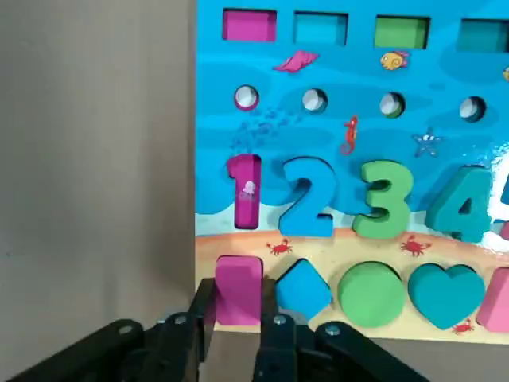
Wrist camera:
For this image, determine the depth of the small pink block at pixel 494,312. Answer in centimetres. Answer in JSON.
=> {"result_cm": 17.3}
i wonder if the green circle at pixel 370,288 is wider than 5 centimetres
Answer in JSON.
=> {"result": false}
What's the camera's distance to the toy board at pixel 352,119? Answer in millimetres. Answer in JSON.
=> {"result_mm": 159}
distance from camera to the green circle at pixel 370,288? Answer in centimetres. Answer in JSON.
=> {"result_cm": 17.0}
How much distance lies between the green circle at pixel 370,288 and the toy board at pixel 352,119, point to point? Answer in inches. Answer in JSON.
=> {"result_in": 3.6}
